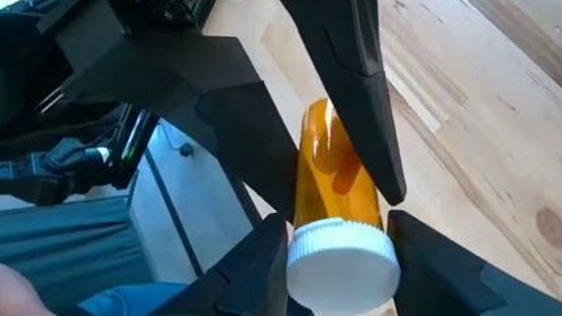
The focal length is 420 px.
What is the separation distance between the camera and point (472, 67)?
31.0cm

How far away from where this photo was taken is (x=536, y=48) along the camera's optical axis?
0.908ft

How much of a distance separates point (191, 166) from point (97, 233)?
88.9cm

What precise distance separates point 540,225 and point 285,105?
0.889ft

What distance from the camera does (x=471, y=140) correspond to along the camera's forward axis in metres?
0.313

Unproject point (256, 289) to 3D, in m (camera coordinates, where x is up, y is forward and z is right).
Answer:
(-0.021, 0.067, -0.004)

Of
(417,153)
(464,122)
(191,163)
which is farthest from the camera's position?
(191,163)

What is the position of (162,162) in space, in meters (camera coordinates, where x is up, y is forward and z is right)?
(-0.026, 2.465, -0.677)

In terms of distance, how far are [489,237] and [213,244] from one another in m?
1.914

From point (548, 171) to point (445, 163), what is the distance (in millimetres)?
73

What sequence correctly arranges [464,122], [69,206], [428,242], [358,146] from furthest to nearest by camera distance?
[69,206] > [464,122] > [358,146] > [428,242]

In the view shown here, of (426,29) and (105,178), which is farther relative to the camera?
(105,178)

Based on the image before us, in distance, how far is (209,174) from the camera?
2114 millimetres

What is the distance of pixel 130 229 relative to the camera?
2.761m

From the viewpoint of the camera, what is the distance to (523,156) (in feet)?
0.939

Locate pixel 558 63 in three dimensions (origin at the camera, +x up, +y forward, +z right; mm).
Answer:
(62, 268, 182)

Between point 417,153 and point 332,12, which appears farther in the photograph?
point 417,153

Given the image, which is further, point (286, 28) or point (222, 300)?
point (286, 28)

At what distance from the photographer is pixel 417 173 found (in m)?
0.348

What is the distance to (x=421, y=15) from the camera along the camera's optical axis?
1.110 feet

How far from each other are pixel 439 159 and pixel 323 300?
0.268 m

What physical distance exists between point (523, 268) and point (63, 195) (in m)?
0.663

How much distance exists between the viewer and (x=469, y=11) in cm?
30.9
